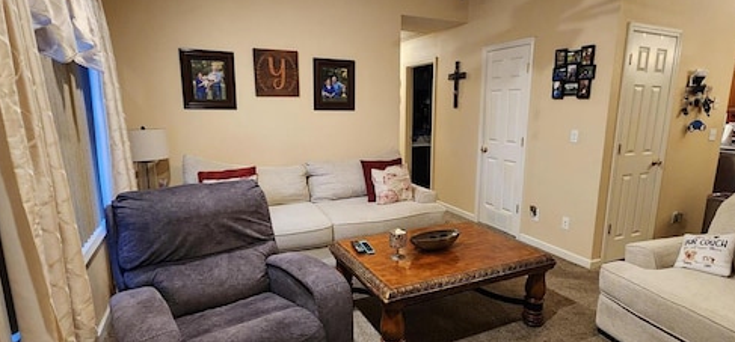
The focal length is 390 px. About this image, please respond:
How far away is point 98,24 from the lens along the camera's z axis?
2.72m

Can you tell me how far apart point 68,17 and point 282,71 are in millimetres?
1933

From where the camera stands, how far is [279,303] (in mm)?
1930

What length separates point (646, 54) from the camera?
297 cm

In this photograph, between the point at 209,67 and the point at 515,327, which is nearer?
the point at 515,327

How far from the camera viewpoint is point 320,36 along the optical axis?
380 centimetres

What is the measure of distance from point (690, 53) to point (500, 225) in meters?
2.29

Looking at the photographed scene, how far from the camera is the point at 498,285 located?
2855mm

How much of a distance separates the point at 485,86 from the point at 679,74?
67.3 inches

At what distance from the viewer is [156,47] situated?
335cm

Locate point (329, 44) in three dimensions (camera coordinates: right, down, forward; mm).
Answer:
(-348, -1222, 3838)

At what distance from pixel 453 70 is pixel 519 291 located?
2809 millimetres

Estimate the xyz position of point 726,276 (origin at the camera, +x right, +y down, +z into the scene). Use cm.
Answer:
(196, 57, 197)

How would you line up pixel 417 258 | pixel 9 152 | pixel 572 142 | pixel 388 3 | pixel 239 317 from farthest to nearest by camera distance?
1. pixel 388 3
2. pixel 572 142
3. pixel 417 258
4. pixel 239 317
5. pixel 9 152

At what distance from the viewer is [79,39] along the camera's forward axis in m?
2.17

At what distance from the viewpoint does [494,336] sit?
2214 mm

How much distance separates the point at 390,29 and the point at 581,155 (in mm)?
2222

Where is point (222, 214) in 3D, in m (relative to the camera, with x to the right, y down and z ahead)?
(-0.75, 0.23, 2.09)

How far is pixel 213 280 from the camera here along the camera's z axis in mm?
1972

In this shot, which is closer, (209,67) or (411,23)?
(209,67)

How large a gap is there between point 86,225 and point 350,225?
1632mm

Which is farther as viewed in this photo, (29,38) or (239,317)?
(239,317)

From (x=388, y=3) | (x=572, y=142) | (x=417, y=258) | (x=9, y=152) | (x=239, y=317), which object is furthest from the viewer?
(x=388, y=3)
